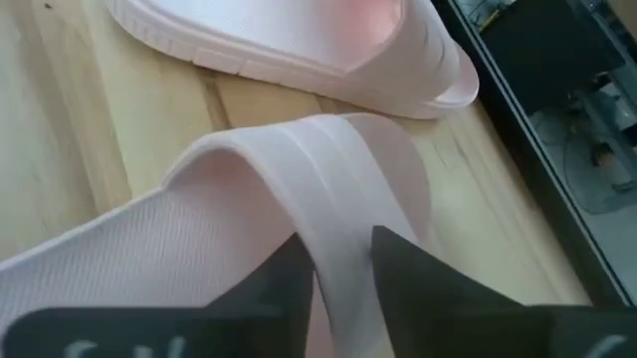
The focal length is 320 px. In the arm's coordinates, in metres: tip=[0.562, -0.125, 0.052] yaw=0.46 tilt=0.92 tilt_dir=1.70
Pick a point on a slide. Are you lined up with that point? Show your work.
Slide: at (328, 199)
Going straight down, the gripper lands at: (347, 235)
Offset right in the image ≈ -0.012 m
Offset up in the image ≈ 0.008 m
Image right, in the arm's axes = (cos(yaw), sin(yaw)) = (cos(0.46), sin(0.46)) = (0.896, 0.444)
Image up, in the arm's axes = (-sin(yaw), cos(yaw)) = (-0.444, 0.896)
Move = offset right × image right + offset up × image up = -0.012 × (0.896, 0.444) + 0.008 × (-0.444, 0.896) = (-0.014, 0.002) m
Goal = tip + move = (0.562, -0.125) + (-0.014, 0.002) = (0.548, -0.123) m
Distance to move = √((-0.014)² + 0.002²) = 0.014 m
Lined up (within 0.02 m)? 0.014 < 0.02, so yes
